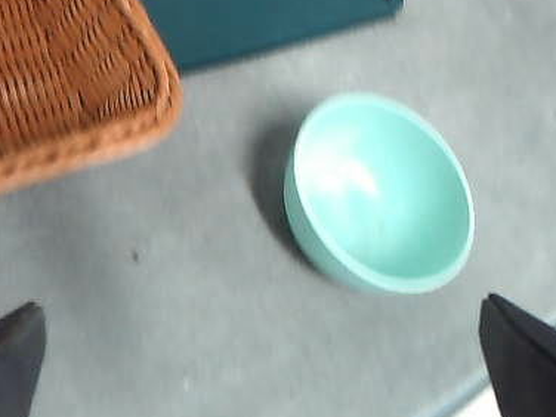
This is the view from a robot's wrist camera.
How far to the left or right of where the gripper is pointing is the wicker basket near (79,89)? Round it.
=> 11 cm left.
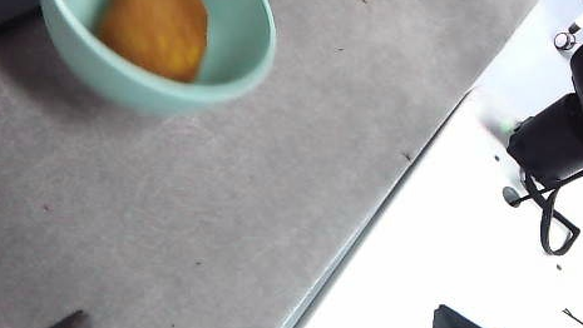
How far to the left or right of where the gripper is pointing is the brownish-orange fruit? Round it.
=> 6 cm left.
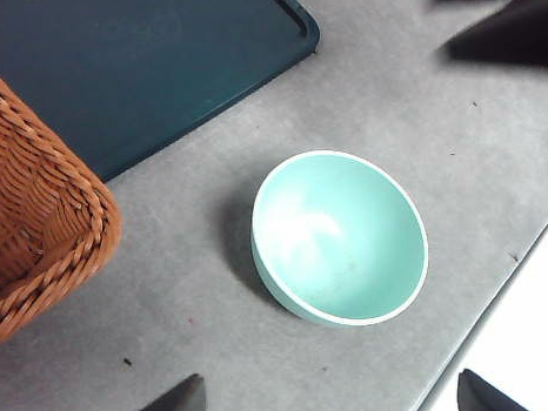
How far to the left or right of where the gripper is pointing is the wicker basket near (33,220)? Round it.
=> 17 cm left.
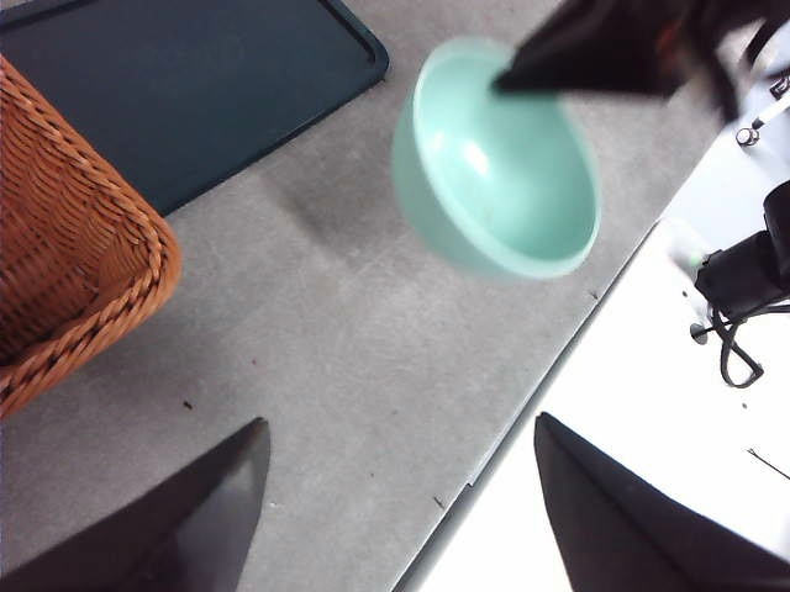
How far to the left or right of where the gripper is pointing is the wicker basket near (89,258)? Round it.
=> 17 cm left.
